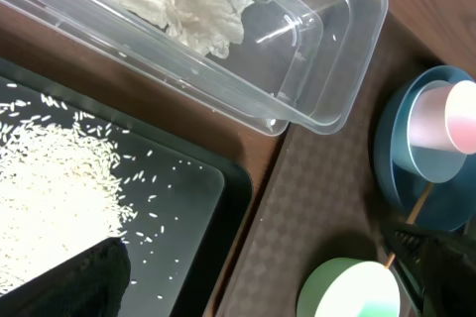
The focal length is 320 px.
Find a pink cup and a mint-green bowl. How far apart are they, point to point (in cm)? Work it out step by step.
Pink cup: pixel (449, 122), depth ≈ 31.8 cm
Mint-green bowl: pixel (350, 287), depth ≈ 37.3 cm
Offset in the image plane ≈ 20.8 cm
Depth offset = 37.3 − 31.8 = 5.5 cm
Total distance = √(offset in the image plane² + depth offset²) = √(20.8² + 5.5²) = 21.5 cm
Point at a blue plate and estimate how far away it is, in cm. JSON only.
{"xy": [453, 201], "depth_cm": 42.3}
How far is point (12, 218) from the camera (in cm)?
22.4
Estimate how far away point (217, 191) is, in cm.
29.7
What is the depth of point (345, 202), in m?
0.373
